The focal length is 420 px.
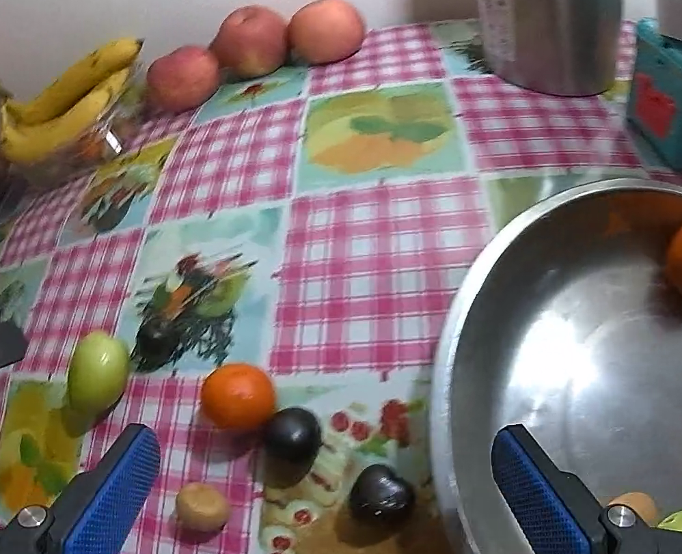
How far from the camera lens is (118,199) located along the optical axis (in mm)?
342

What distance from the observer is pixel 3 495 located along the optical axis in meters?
0.207

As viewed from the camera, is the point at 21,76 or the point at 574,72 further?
the point at 21,76

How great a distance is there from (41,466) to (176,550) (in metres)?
0.133

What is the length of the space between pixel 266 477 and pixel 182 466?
0.050 meters

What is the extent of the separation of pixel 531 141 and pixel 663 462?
0.702ft

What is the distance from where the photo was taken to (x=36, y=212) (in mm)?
392

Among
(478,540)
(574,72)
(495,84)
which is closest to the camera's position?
(478,540)

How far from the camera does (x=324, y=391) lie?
201 millimetres

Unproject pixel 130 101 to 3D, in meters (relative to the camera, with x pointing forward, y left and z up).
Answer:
(0.396, 0.231, 0.201)

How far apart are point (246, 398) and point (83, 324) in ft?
0.599

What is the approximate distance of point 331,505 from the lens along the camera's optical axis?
17.0 centimetres

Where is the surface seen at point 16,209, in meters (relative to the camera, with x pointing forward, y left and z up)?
(0.432, 0.429, 0.101)

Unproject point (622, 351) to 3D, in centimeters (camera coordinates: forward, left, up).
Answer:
(17.1, -14.0, -3.4)

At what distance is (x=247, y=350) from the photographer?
22.5 centimetres

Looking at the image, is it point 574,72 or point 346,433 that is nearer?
point 346,433

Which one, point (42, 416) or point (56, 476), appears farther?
point (42, 416)

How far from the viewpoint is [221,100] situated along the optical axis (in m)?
0.398

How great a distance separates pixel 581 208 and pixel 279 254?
176mm

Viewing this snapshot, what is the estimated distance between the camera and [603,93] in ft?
0.899

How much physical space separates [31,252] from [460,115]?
426 mm

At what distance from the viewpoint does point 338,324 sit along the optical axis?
22.0 centimetres

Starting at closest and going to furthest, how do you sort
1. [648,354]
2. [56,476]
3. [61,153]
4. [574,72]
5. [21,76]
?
[648,354]
[56,476]
[574,72]
[61,153]
[21,76]
